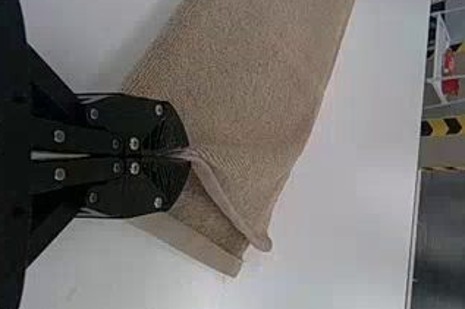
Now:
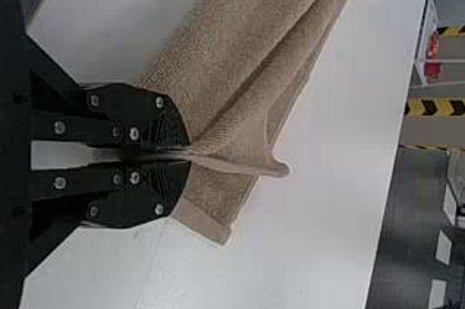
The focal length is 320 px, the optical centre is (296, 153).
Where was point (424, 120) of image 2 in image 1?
[449, 139]
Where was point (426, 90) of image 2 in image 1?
[446, 108]
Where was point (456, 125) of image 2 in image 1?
out of view
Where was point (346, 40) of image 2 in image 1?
[343, 53]
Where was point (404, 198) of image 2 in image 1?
[439, 223]
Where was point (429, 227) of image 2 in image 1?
out of view
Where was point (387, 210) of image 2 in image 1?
[422, 237]
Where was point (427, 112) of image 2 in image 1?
[451, 130]
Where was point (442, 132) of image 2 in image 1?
out of view
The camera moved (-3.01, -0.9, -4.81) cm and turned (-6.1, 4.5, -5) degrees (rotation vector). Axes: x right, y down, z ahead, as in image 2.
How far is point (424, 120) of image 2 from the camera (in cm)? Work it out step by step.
In image 1: (449, 139)
Lens distortion: small
Corrected for the turn = (449, 139) rotated by (6.1, -4.5, 5) degrees = (422, 118)
Shift in x = 422 - 424 = -2 px, too small to triangulate
Depth by eye ≈ 244.6 cm
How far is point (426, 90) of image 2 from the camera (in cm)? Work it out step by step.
In image 1: (446, 108)
Lens distortion: small
Corrected for the turn = (446, 108) rotated by (6.1, -4.5, 5) degrees = (424, 87)
Shift in y = 87 - 90 = -3 px, too small to triangulate
Depth by eye ≈ 229.2 cm
